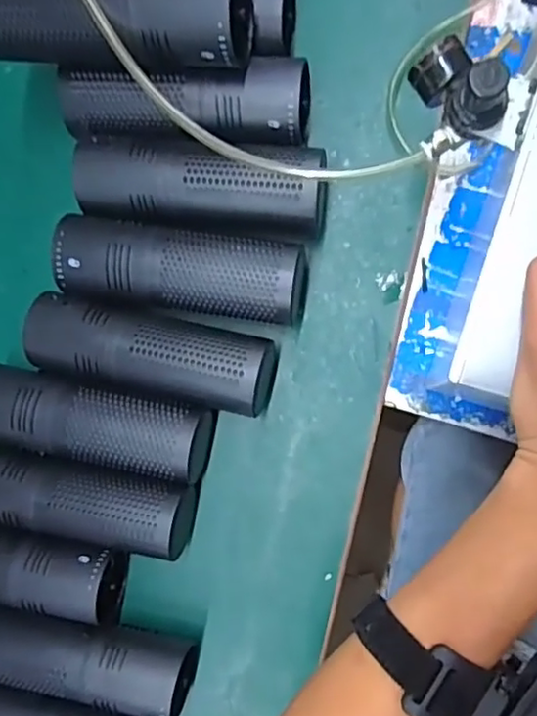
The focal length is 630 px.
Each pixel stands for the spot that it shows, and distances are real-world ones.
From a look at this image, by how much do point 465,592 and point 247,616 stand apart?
0.230 meters

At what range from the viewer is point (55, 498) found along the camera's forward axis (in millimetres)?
423

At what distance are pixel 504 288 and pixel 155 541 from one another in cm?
26.5

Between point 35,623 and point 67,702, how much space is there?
5.9 centimetres

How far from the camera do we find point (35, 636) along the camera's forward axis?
1.387 feet

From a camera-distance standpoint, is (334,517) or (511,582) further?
(334,517)

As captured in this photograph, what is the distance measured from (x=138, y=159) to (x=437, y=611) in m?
0.329

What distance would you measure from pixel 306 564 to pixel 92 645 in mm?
157

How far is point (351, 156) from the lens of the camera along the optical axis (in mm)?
457

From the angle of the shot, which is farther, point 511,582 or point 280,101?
point 280,101

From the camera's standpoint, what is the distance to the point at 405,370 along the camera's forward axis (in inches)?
17.91

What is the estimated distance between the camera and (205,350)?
16.34 inches

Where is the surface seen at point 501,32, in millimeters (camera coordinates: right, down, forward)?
(167, -227, 468)

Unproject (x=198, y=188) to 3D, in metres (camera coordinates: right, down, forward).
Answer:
(-0.044, -0.106, 0.422)

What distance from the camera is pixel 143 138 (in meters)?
0.428

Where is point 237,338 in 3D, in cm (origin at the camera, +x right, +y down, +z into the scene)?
(-2.0, -0.9, 41.8)

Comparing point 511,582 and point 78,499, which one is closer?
point 511,582

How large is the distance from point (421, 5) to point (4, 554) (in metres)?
0.477

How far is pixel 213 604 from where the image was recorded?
455 mm

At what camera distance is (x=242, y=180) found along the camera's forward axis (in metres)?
0.415

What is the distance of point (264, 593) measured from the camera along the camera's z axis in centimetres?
45.0
